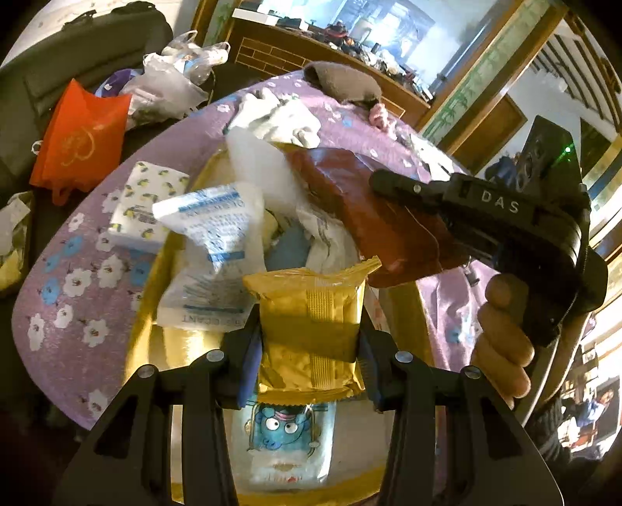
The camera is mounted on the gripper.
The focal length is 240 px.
1. Camera distance of the crinkled golden foil packet at (311, 308)?
9.9 cm
2. What's the depth of the glossy reddish-brown pouch at (373, 218) in this frame?
14.9 cm
3. I want to know how far the glossy reddish-brown pouch at (373, 218) is from the lemon-print tissue pack at (148, 206).
16.2 cm
4. Distance from camera to the lemon-print tissue pack at (148, 206) minus distance to the gold tray at (142, 335): what is it?
5.1 cm
5. Let me know the depth of the spot at (148, 355).
10.7 cm
6. Along the viewing direction, how far away is the spot at (467, 253)?
13.7 cm
